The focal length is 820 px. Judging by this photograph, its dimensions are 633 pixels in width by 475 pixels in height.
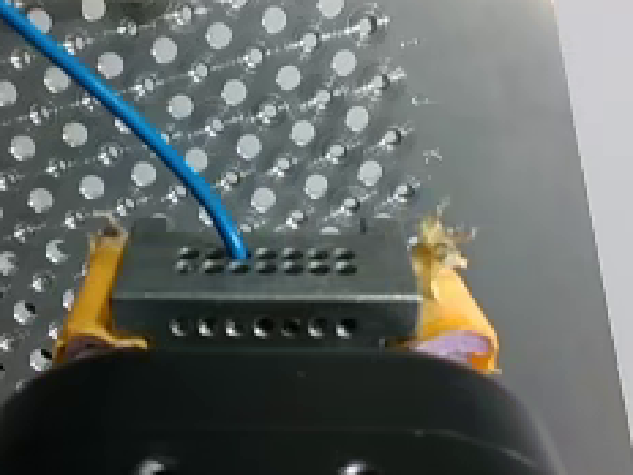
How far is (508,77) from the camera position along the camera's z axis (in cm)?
31.7

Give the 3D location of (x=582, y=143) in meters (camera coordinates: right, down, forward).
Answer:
(0.105, -0.037, 0.332)

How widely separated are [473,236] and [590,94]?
2.80 inches

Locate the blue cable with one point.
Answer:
[69, 58]

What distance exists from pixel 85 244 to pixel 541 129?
18.0cm

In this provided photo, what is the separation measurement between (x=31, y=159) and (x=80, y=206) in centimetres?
2.5

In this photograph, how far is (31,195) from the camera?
30.3cm

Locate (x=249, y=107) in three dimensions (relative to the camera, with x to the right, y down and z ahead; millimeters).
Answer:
(-25, -49, 307)

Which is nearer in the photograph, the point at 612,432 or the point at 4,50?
the point at 4,50

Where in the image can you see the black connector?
(260, 279)

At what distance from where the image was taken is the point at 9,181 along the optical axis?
0.991ft

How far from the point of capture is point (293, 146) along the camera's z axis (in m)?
0.315

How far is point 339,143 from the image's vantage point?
31.9 cm

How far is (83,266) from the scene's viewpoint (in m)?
0.311

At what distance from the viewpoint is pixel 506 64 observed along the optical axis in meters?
0.316

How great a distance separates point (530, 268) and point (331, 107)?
104 millimetres

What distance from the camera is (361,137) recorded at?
0.321 meters
